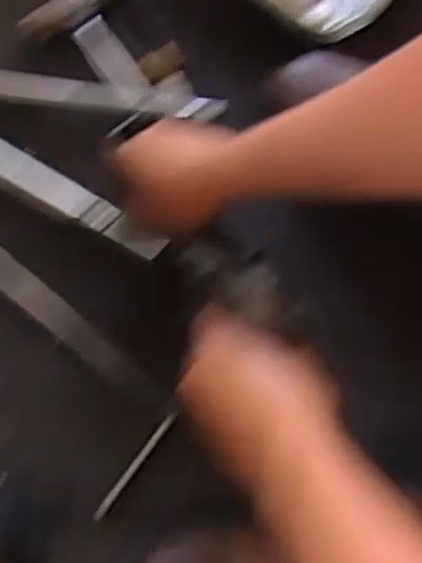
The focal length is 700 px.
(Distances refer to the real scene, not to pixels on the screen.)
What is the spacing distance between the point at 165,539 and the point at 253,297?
8.31 inches

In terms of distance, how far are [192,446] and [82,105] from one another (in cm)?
31.5

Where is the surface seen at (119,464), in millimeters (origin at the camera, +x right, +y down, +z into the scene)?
(-79, 151, 608)

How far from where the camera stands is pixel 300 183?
0.438 m

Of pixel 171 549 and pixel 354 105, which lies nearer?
pixel 354 105

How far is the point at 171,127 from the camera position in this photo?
537 millimetres

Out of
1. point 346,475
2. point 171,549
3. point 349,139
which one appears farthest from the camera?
point 171,549

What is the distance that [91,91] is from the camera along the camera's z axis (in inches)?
24.51

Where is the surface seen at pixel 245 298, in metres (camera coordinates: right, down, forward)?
(0.026, 0.011, 0.568)

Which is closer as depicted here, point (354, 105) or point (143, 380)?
point (354, 105)

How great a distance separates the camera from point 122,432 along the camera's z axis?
611 millimetres

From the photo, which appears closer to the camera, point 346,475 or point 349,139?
point 346,475

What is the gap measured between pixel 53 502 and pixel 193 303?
0.199 meters

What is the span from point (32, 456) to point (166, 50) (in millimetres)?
385

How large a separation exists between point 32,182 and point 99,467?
0.826 feet

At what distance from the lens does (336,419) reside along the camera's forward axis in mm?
392

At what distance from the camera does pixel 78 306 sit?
612 mm

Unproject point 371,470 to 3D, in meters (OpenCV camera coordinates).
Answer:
(0.076, 0.089, 0.366)

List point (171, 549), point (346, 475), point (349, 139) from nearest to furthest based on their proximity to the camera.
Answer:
point (346, 475)
point (349, 139)
point (171, 549)

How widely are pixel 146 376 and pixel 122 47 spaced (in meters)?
0.304

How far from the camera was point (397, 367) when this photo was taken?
25.43 inches

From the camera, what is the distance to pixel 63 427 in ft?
1.983

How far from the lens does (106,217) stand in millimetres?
615
